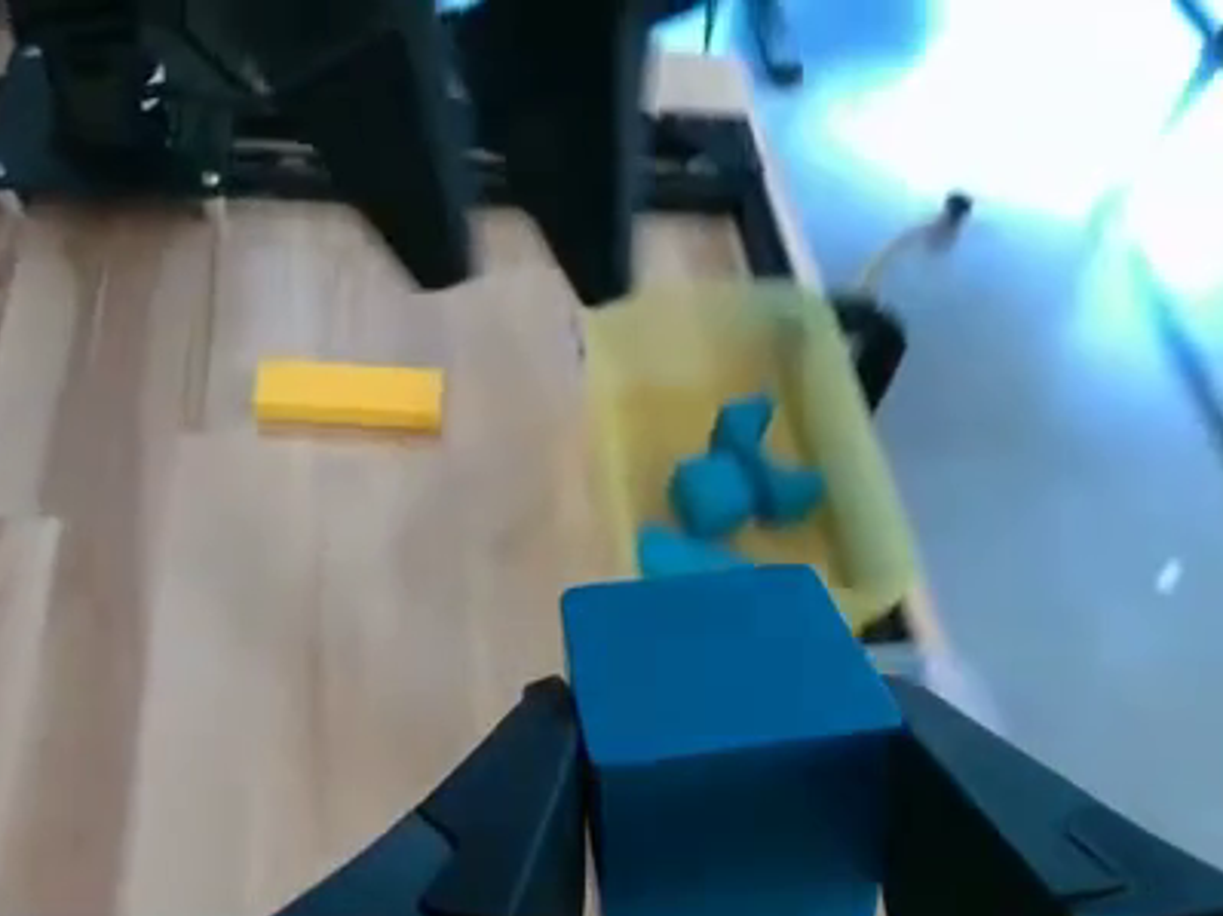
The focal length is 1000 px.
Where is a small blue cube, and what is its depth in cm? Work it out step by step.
Pixel: (740, 715)
Opposite edges: (594, 780), (886, 745)
Apparent size = sqrt((886 - 594)**2 + (780 - 745)**2) = 294 px
True size ~ 2.7 cm
Depth = focal length * true size / apparent size = 1000 * 2.7 / 294 = 9.2 cm
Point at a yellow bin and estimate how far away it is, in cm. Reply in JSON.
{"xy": [700, 341], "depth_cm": 58.4}
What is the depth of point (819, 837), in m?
0.096
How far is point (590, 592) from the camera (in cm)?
11.1
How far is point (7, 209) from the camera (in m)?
0.543
